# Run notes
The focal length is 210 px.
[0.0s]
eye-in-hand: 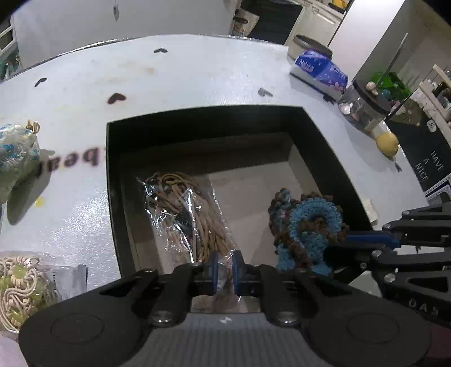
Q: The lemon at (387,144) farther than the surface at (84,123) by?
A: Just about 10.1 cm.
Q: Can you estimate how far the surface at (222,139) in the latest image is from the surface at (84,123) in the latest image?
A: roughly 19.0 cm
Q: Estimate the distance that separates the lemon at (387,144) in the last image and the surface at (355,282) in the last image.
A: ~30.4 cm
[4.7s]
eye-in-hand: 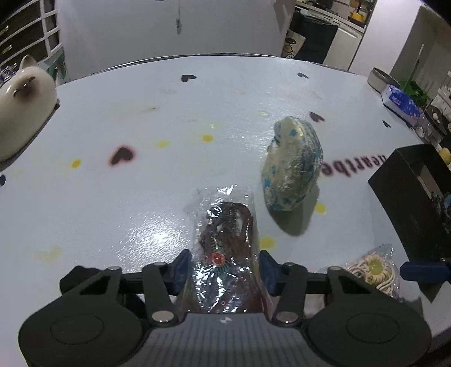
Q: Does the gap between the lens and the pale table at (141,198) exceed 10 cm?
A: yes
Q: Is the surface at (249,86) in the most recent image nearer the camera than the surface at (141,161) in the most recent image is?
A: no
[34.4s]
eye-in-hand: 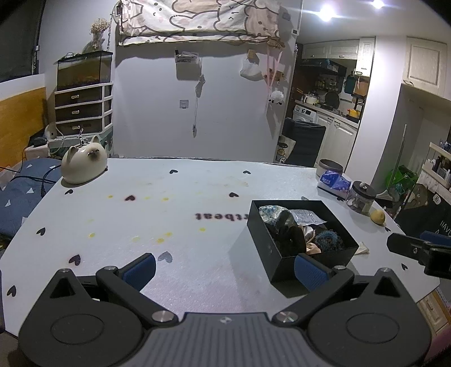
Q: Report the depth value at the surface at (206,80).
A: 114.4 cm, roughly.
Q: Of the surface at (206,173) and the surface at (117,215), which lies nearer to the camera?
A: The surface at (117,215), I think.
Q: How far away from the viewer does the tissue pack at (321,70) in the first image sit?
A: 33.6 cm.
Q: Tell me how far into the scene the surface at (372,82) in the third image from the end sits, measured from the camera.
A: The camera is 28.6 cm from the surface at (372,82) in the third image from the end.
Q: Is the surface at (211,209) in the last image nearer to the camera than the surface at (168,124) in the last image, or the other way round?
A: The surface at (211,209) in the last image is closest.
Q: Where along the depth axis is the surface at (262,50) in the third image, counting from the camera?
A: I'd say 104.3 cm.
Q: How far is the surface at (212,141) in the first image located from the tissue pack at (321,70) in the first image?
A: ~32.5 cm
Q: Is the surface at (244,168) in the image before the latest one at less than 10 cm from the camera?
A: no
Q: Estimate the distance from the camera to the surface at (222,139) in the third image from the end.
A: Depth: 21.6 cm.
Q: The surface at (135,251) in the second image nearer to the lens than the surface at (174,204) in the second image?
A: yes
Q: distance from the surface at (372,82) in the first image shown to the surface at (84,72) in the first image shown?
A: Roughly 55.4 cm.
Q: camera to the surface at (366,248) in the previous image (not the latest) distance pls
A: Estimated at 19.6 cm.
